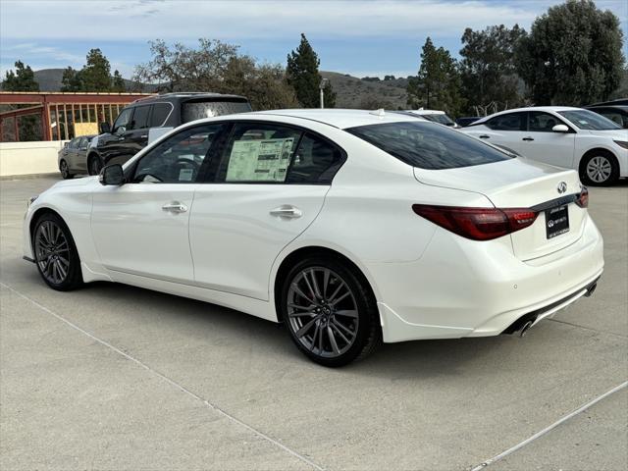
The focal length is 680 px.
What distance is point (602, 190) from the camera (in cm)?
1217

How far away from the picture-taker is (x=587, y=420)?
11.3 feet

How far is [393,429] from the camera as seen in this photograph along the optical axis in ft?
11.1

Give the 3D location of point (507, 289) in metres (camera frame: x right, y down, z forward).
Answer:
(1.03, 0.29, 3.60)

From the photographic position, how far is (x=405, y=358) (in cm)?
434

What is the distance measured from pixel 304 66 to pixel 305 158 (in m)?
69.6

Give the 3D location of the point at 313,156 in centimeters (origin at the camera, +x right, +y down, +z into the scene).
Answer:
(0, -51, 433)

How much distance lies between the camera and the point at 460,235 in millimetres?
3602

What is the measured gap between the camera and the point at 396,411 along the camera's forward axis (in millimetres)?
3592

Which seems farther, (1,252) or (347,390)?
(1,252)

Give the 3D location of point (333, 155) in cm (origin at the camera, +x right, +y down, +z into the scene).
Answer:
(12, -50, 422)

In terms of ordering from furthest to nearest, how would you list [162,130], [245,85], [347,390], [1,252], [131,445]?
1. [245,85]
2. [162,130]
3. [1,252]
4. [347,390]
5. [131,445]

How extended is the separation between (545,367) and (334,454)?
1.66 m

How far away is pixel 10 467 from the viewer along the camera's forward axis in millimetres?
3117

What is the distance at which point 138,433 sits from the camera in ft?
11.2

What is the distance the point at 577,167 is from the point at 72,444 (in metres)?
11.6

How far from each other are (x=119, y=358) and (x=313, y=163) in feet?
5.93

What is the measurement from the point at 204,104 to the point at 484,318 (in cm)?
1005

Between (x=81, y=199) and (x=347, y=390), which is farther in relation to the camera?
(x=81, y=199)

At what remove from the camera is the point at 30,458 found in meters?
3.19

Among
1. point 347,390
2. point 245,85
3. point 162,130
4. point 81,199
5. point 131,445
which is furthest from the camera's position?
point 245,85

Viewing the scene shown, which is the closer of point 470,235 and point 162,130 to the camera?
point 470,235

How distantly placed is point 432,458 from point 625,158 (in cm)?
1083
